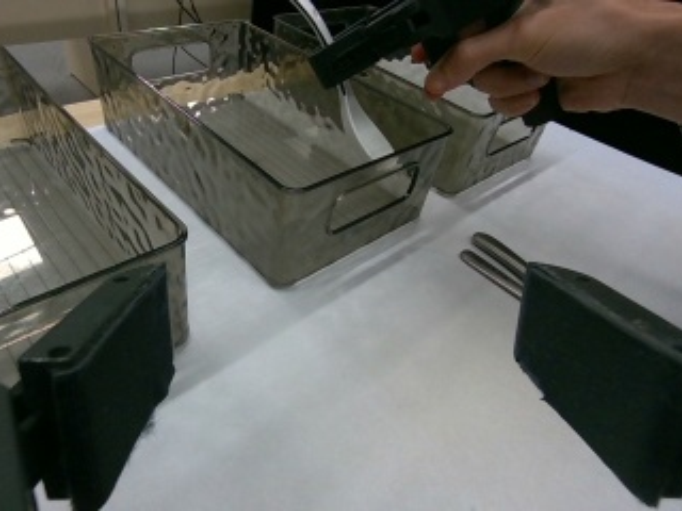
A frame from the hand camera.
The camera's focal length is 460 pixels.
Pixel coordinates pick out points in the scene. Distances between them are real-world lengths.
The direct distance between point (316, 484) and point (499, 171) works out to 34.5 centimeters.
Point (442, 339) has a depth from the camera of 28.4 centimeters.
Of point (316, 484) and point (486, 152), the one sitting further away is point (486, 152).
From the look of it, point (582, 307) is 8.1 centimeters from the camera.
